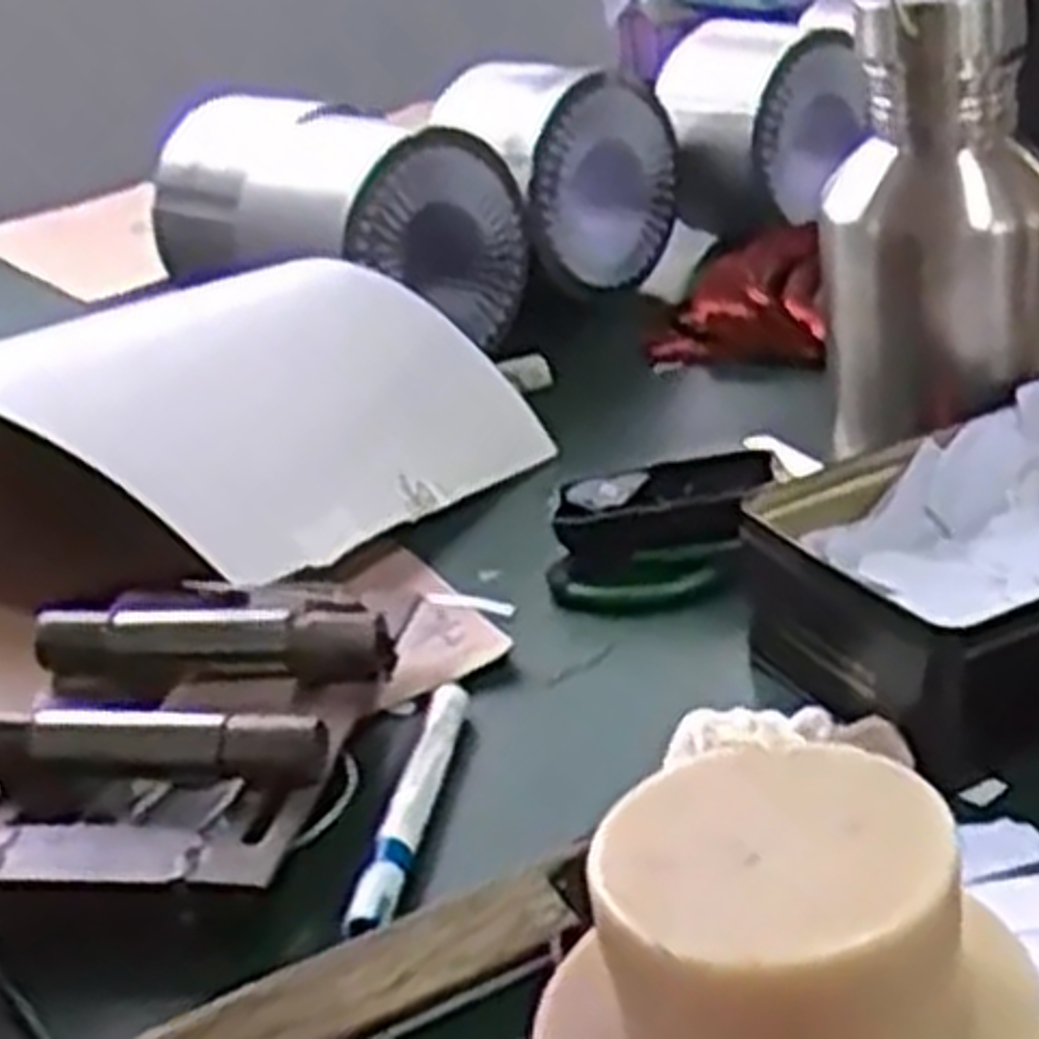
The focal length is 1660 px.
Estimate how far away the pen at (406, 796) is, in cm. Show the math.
Edges: (456, 683), (362, 934)
Real span parallel to the image plane ≈ 10.0 cm
Apparent span = sqrt((456 - 362)^2 + (934 - 683)^2) = 268 px
Depth = focal length * real span / apparent span = 1660 * 10.0 / 268 = 61.9 cm
